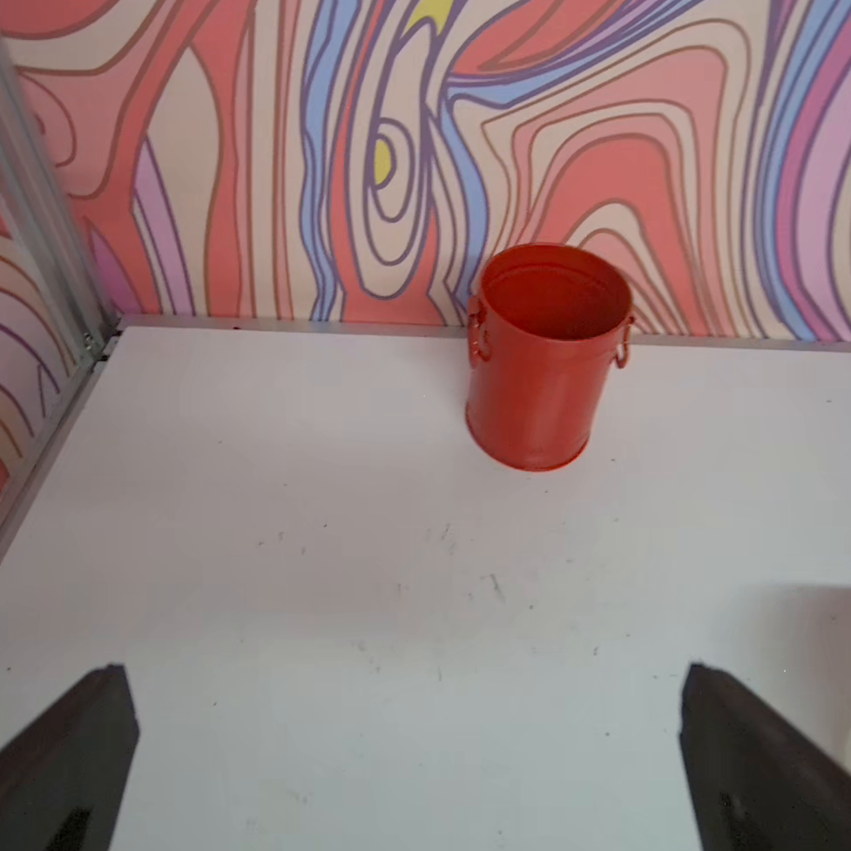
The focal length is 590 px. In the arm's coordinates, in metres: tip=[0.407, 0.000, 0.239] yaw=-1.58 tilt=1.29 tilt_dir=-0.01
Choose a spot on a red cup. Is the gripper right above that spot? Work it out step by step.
Red cup: pixel (551, 318)
Where the gripper would land: below the picture
Error right in the picture ~ 0.110 m
Error up in the picture ~ 0.294 m
Picture right, in the arm's axes = (cos(yaw), sin(yaw)) = (cos(-1.58), sin(-1.58)) = (-0.009, -1.000)
Picture up, in the arm's axes = (-sin(yaw), cos(yaw)) = (1.000, -0.009)
Move = error right * picture right + error up * picture up = 0.110 * (-0.009, -1.000) + 0.294 * (1.000, -0.009) = (0.293, -0.113) m
Goal = tip + move = (0.407, 0.000) + (0.293, -0.113) = (0.700, -0.113) m
Distance to move = sqrt(0.293**2 + (-0.113)**2) = 0.314 m
Lined up (within 0.02 m)? 0.314 >= 0.02, so no
